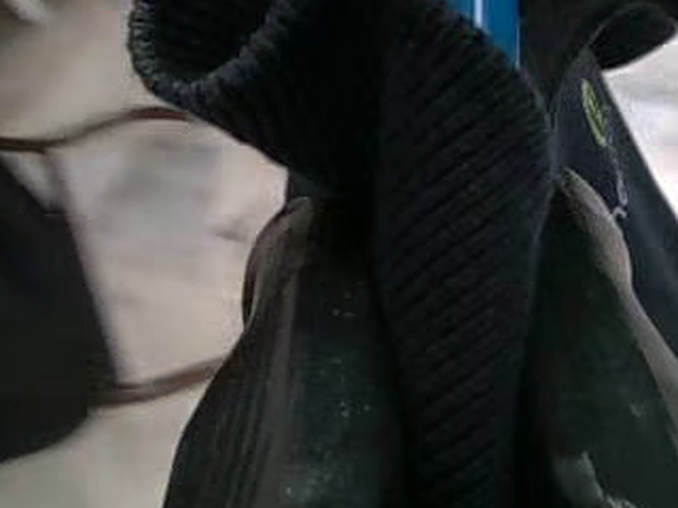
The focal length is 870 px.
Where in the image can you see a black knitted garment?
[422, 310]

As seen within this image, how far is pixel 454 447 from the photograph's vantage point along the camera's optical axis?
2.30 inches

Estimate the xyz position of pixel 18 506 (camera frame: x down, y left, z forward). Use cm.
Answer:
(28.4, 36.0, 99.9)

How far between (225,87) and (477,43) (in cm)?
2.0

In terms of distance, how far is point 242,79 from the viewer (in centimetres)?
6.3

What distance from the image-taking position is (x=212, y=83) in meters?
0.064

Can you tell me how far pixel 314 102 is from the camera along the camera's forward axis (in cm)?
6.6

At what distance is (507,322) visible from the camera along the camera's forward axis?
2.30 inches

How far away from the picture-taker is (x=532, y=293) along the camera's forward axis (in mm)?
60

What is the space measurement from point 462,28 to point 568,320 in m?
0.021

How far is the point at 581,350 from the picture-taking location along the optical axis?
0.187 ft

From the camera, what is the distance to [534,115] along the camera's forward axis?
5.7cm

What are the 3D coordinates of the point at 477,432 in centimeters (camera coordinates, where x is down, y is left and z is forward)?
(1.2, -0.9, 5.8)
